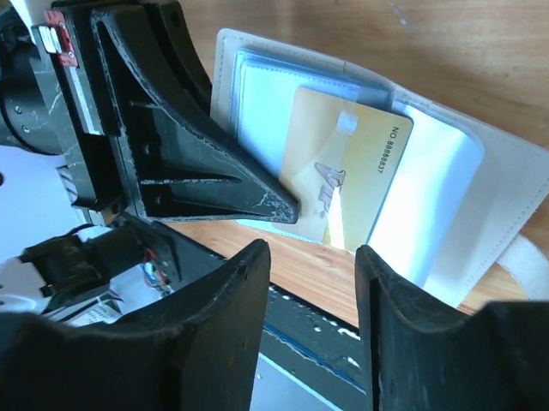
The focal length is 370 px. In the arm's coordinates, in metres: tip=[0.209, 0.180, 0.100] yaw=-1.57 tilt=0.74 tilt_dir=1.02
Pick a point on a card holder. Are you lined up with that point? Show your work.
Card holder: at (474, 235)
Where the gripper would land, going straight down: (374, 202)
Gap right in the image ≈ 0.046 m
Gap up in the image ≈ -0.010 m
Image right, in the arm's axes = (cos(yaw), sin(yaw)) = (cos(-1.57), sin(-1.57)) = (0.001, -1.000)
Image up, in the arm's axes = (-sin(yaw), cos(yaw)) = (1.000, 0.001)
Move = gap right · image right + gap up · image up = 0.046 · (0.001, -1.000) + (-0.010) · (1.000, 0.001) = (-0.010, -0.046) m
Goal = tip + move = (0.209, 0.180) + (-0.010, -0.046) = (0.199, 0.134) m
Distance to move = √((-0.010)² + (-0.046)²) = 0.047 m
Lined up (within 0.02 m)? 0.047 ≥ 0.02, so no
